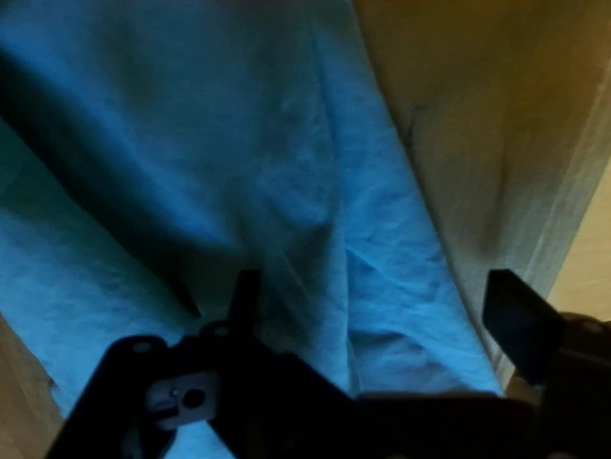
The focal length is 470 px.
blue cloth in frame	true
